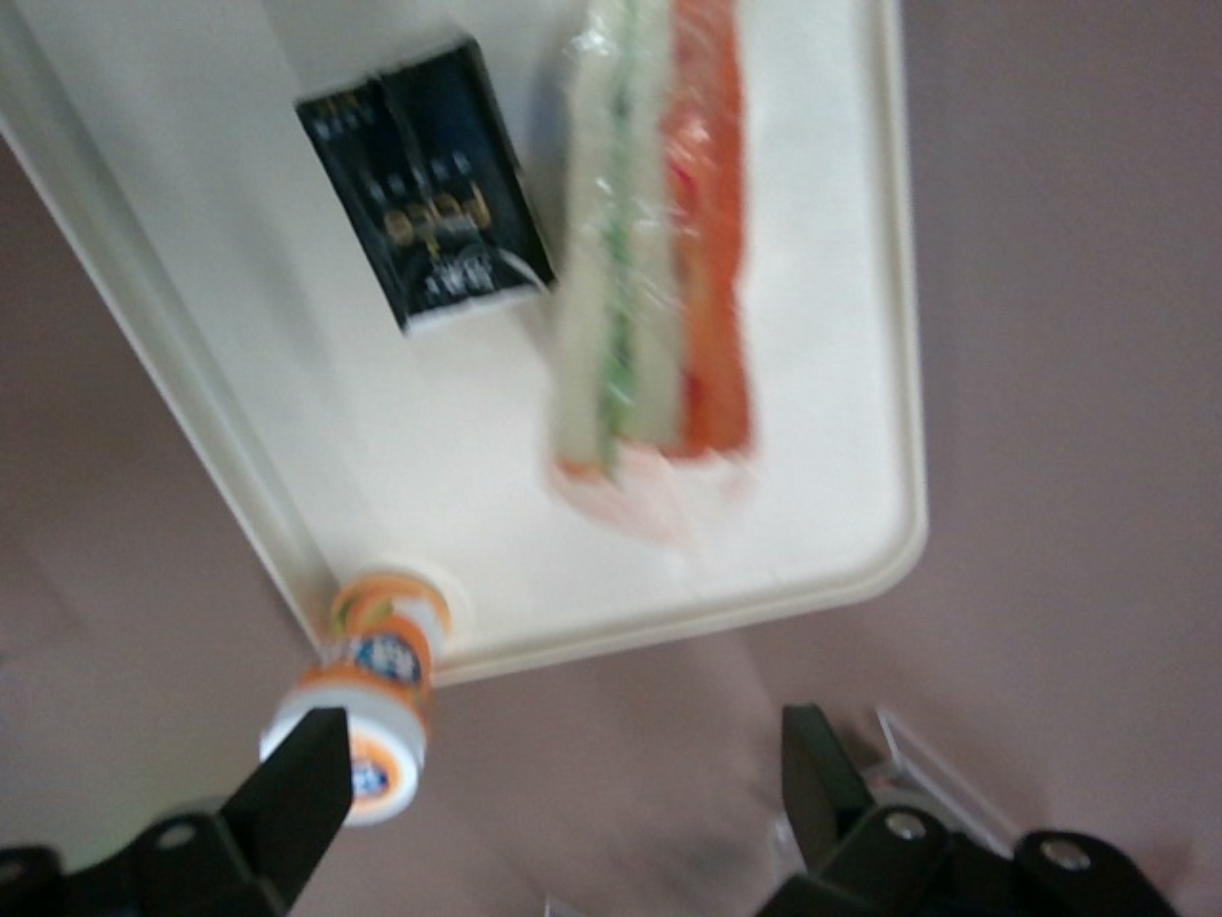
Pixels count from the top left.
Any idea how wide the small black carton is? -> 54 mm
What's the camera depth reading for the tray? -> 307 mm
Quick one: depth of the sandwich? -> 199 mm
I need the actual distance from the small black carton seen at (424, 182) to the tray seen at (821, 505), not the on-screen one. -> 197 mm
